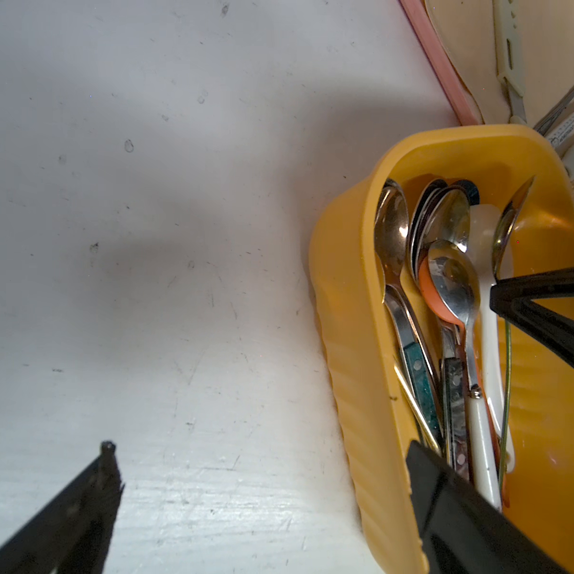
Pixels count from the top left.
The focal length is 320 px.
I need the distance from the fingertips to the spoon seen at 449,283. -> 15.8 centimetres
